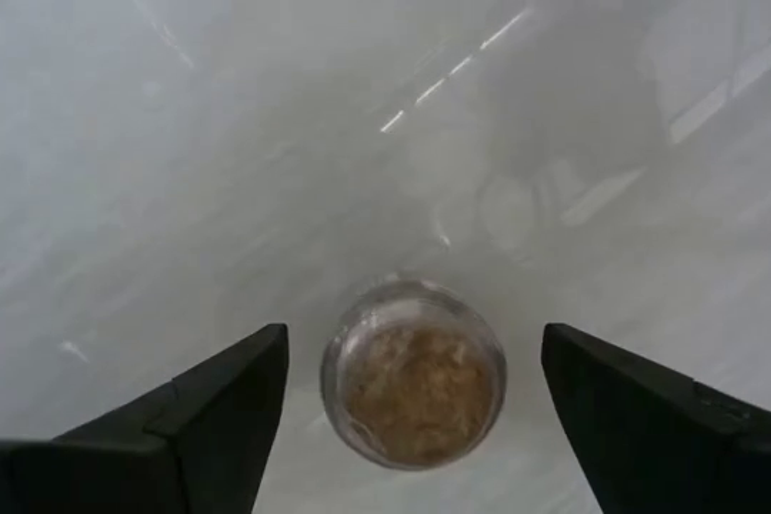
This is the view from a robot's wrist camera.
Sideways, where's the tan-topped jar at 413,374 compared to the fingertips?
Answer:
left by 0.2 cm
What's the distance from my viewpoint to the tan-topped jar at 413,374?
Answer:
9.4 cm
